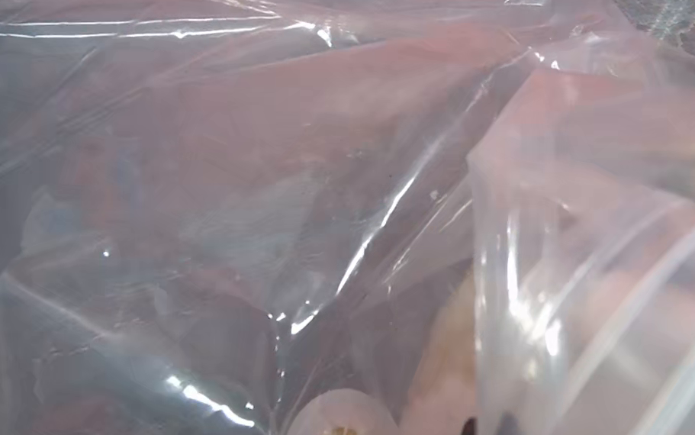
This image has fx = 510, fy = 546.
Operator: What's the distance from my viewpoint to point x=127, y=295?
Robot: 11.9 in
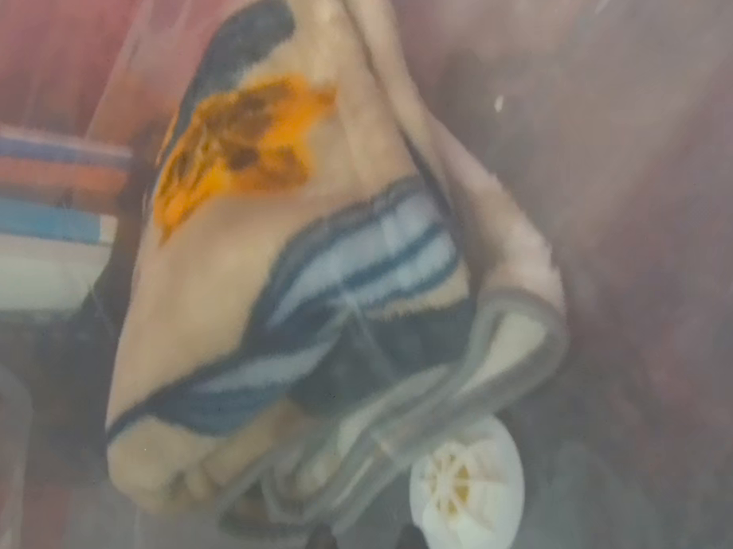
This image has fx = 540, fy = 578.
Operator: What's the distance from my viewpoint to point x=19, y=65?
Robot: 20.7 in
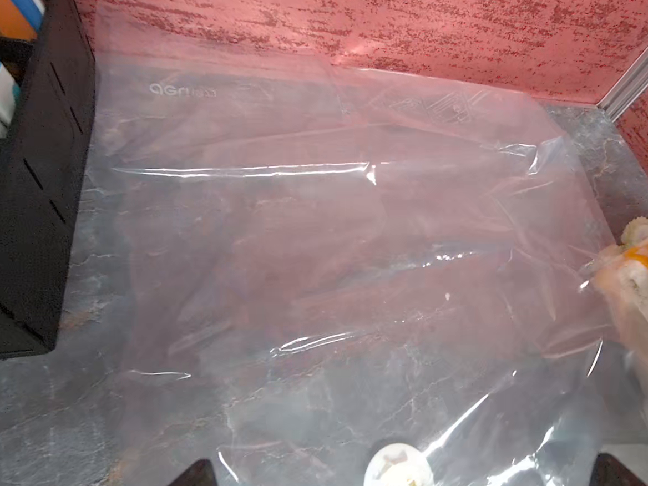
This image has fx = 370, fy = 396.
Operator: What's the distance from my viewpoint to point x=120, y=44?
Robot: 16.7 in
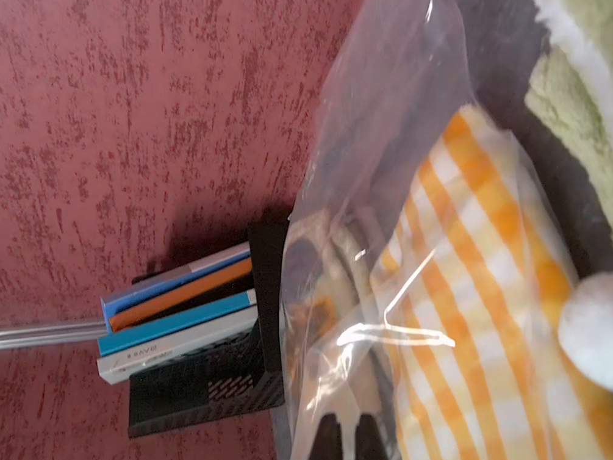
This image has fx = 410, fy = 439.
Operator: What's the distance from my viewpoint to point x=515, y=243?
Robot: 9.2 in
